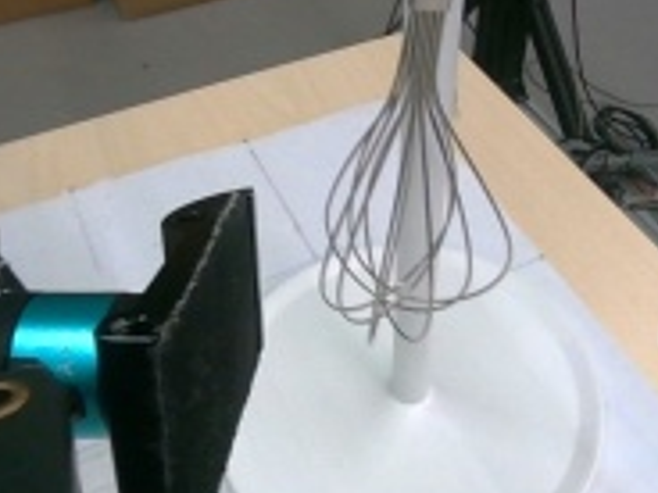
Question: How far away from the viewer does the spot at pixel [498, 380] sit?
Answer: approximately 42.3 centimeters

Question: Check whether the distance from the camera to the whisk at [416, 219] is below 20 centimeters.
Answer: no

Question: How much distance separates the camera from the spot at pixel [434, 166]?
Answer: approximately 22.8 centimeters

Question: does the spot at pixel [509, 26] sit further than 50 centimeters away from the lens
Answer: yes

Question: For the spot at pixel [445, 187] and the spot at pixel [320, 8], whose distance to the camera is larger?
Answer: the spot at pixel [320, 8]

Question: Estimate the distance between the camera and the spot at pixel [76, 137].
Answer: approximately 61.7 centimeters

Question: Can you tell how far the spot at pixel [548, 51] is from the camera?
Answer: approximately 140.0 centimeters

Question: Between the spot at pixel [548, 51] and the whisk at [416, 219], how far is it?
Answer: approximately 126.0 centimeters

